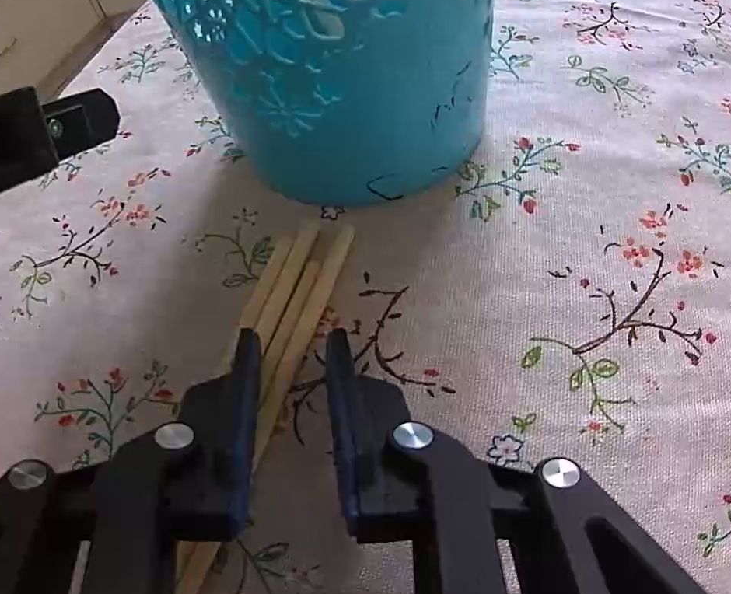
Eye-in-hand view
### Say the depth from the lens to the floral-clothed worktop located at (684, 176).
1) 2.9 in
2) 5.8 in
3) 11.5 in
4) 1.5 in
2

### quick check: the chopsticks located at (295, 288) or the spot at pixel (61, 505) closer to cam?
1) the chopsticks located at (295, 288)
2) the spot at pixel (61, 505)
2

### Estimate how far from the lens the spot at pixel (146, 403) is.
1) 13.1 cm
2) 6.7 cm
1

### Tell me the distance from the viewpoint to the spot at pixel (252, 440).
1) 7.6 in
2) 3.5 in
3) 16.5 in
2

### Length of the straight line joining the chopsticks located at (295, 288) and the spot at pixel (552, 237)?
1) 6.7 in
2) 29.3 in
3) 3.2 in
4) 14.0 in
3

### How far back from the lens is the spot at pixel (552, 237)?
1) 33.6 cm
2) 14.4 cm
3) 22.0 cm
2

